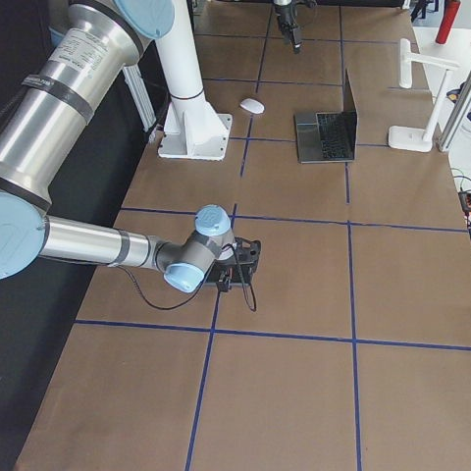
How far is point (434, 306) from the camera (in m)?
1.067
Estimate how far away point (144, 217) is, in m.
1.257
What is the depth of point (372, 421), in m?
0.893
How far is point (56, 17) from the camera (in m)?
0.632
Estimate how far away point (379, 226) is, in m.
1.233
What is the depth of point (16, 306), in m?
0.924
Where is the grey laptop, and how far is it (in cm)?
(332, 135), 149.3 cm
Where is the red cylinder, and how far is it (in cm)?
(449, 15), 200.4 cm
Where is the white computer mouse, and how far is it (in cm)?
(254, 106), 156.8 cm
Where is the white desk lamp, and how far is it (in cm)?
(399, 138), 145.3 cm
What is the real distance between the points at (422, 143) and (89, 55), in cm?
124.3
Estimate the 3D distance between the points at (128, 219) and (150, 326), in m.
0.410
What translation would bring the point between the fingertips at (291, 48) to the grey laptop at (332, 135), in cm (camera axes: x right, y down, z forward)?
16.9, 30.9, 10.2
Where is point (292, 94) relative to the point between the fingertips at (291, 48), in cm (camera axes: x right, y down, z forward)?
1.2, 7.9, 26.2
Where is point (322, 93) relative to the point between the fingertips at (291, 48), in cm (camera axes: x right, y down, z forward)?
14.8, 7.1, 27.1
